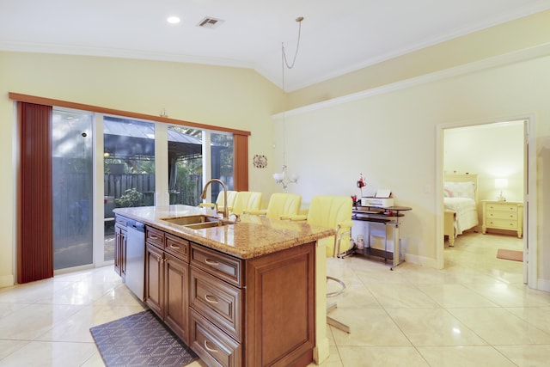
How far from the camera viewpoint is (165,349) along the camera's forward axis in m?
2.01

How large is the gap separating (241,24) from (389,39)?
7.75ft

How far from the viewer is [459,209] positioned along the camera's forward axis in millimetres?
5281

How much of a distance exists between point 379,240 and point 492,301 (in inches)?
71.8

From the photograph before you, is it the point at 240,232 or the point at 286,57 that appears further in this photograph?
the point at 286,57

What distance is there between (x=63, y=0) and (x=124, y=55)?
4.48 ft

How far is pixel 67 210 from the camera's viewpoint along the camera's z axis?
12.2 feet

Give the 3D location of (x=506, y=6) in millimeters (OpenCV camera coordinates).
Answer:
(2963, -2265, 3367)

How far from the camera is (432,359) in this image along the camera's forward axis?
6.15 ft

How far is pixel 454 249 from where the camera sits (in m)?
4.87

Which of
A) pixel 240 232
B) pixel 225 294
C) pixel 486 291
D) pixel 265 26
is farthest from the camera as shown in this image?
pixel 265 26

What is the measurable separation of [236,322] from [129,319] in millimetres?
1611

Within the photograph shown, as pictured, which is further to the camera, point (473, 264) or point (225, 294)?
point (473, 264)

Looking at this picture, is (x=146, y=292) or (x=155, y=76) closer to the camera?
(x=146, y=292)

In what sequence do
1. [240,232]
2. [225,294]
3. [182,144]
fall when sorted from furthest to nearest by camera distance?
[182,144] > [240,232] > [225,294]

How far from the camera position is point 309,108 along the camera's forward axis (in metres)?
5.41

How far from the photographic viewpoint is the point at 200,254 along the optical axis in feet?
5.63

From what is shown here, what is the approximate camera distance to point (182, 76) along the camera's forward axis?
4730 millimetres

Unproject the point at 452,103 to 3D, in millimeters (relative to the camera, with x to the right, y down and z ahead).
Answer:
(2473, -1114, 3668)

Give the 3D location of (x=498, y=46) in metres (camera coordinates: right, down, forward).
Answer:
(3.04, -1.86, 3.58)

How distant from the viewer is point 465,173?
6895mm

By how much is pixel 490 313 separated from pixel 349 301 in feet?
4.28

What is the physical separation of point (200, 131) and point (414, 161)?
151 inches
